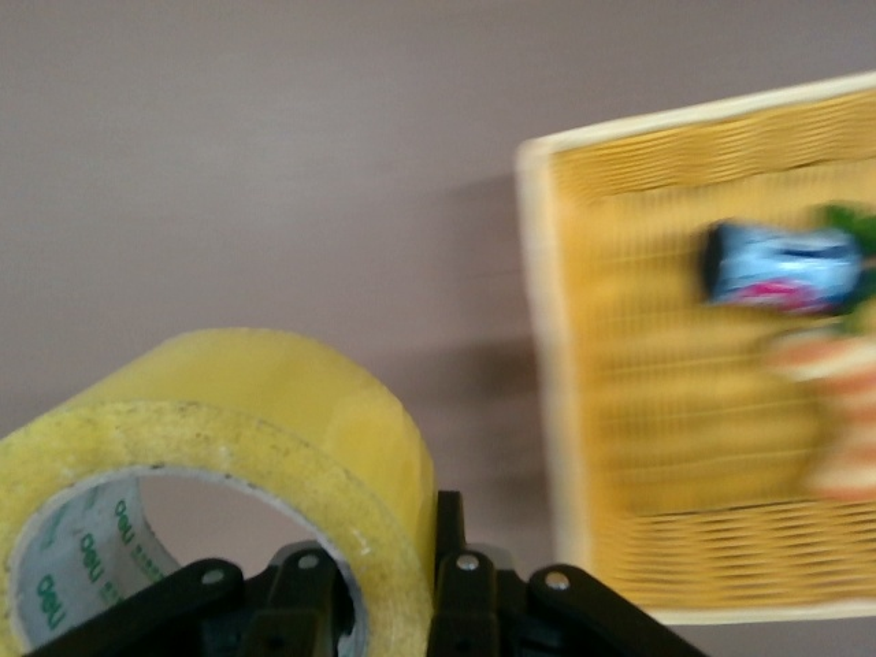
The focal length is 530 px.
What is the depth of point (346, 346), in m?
0.347
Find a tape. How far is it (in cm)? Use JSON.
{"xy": [266, 414], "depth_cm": 10.2}
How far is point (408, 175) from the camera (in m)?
0.328
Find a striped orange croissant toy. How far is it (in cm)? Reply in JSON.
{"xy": [838, 362], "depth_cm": 29.8}
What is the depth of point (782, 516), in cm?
33.7
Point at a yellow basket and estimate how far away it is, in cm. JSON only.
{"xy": [682, 448], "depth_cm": 34.3}
